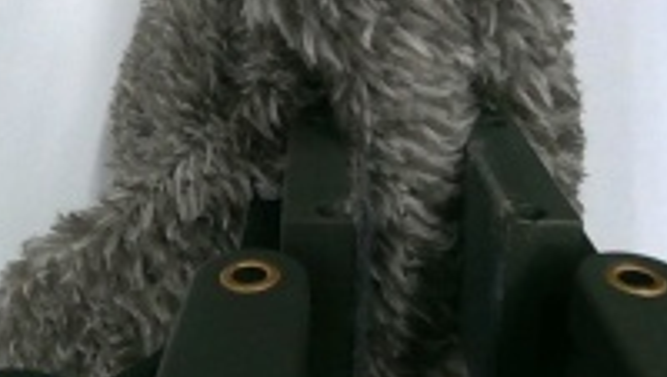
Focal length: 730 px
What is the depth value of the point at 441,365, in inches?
3.7
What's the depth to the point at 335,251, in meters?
0.077
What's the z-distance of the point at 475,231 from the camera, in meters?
0.086
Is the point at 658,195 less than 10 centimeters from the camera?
no
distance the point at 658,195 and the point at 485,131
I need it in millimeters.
128
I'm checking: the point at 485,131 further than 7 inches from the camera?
no
